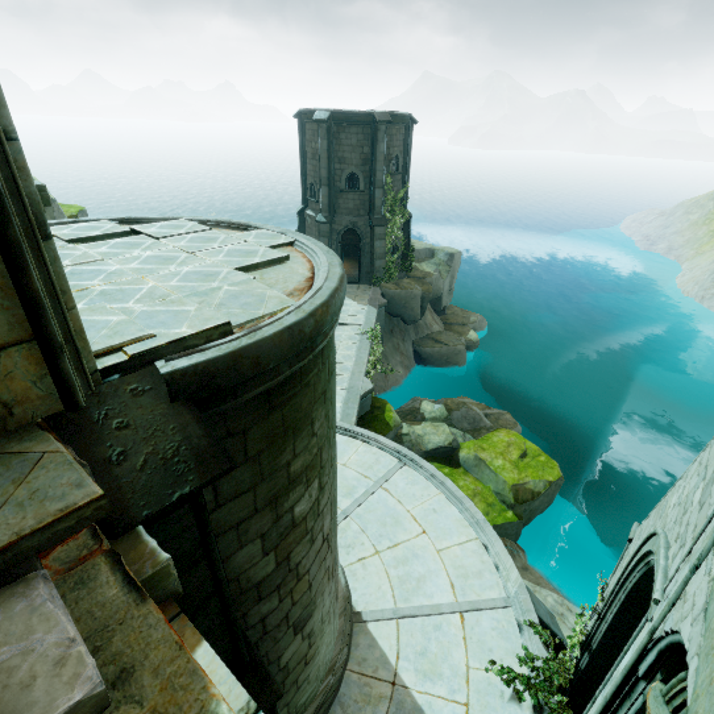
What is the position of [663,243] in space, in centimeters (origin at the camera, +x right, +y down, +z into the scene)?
(4309, -1602, 5700)

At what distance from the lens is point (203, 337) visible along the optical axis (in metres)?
3.74

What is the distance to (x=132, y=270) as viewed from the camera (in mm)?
5148

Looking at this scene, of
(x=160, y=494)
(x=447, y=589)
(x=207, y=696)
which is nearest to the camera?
(x=207, y=696)

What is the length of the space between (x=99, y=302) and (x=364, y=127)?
23453 millimetres

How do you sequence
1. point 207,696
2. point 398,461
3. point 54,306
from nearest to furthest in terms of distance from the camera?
point 207,696
point 54,306
point 398,461

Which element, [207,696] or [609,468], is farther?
[609,468]

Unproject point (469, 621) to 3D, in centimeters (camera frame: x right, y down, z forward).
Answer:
(254, 593, 927)

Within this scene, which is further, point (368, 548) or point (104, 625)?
point (368, 548)

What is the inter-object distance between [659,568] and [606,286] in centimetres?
6095

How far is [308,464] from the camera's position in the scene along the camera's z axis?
5.29 metres

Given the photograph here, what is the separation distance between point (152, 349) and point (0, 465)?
1.35 metres

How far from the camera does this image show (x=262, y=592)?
17.4 ft

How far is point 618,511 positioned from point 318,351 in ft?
95.2

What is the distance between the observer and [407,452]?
13.7 meters

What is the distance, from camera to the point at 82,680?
161 centimetres

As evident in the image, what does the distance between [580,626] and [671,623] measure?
7.98 meters

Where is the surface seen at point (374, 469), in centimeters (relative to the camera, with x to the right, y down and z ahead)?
(59, 358, 1334)

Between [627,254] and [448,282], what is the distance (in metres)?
39.8

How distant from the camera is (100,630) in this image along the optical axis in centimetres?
190

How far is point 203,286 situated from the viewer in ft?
15.6

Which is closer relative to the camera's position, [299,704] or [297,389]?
[297,389]

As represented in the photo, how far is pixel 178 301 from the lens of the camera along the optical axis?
425 centimetres
